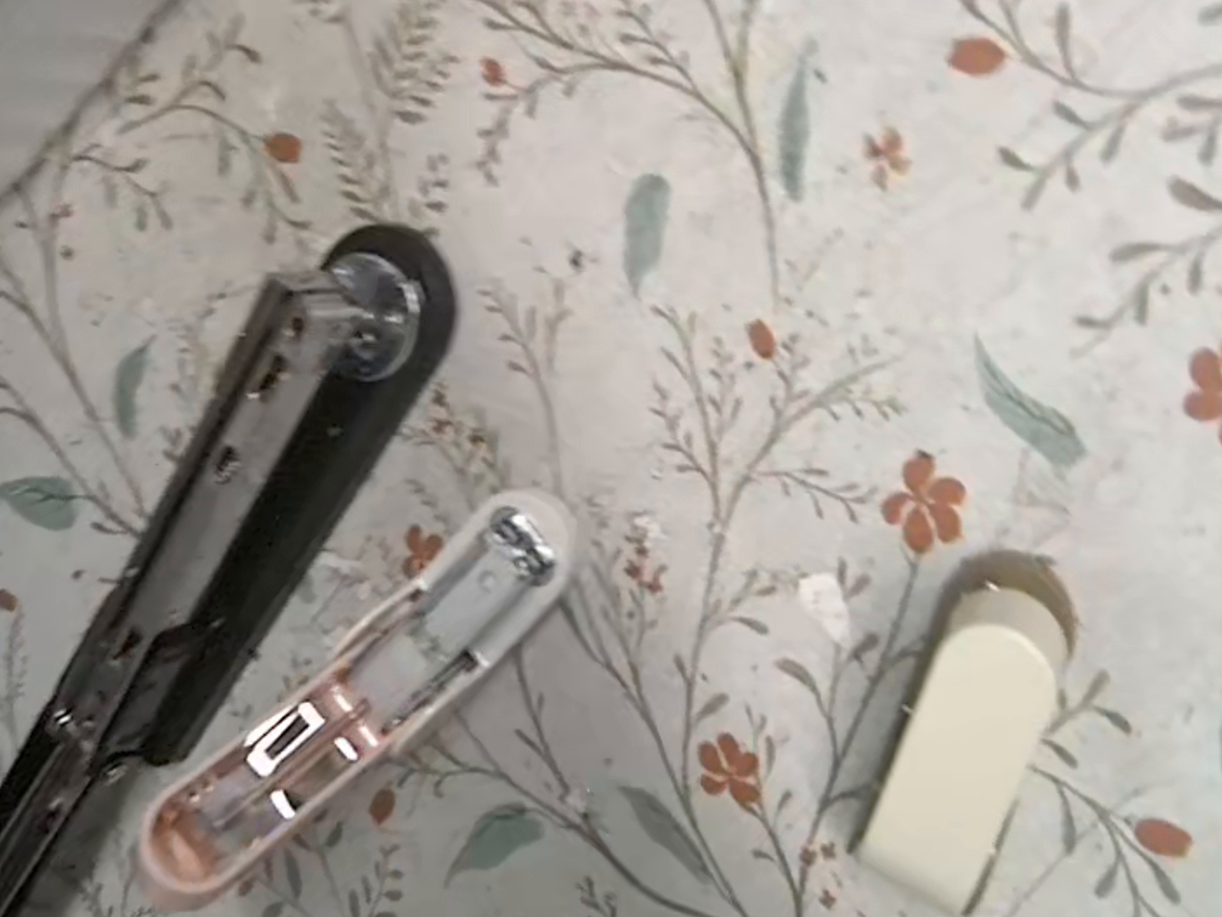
> If the arm must approach the black stapler near [176, 663] from the side without crossing over the beige block near [964, 736] in the image, should it come from the left or right?
Left
> Sweeping a sheet leftward across the whole view, which ends up covered last: the black stapler near [176, 663] or the beige block near [964, 736]?
The black stapler
> Sweeping sideways from the photo's centre, which direction gets you to the edge without ever passing the small pink stapler near [354, 698], right or left?
Right
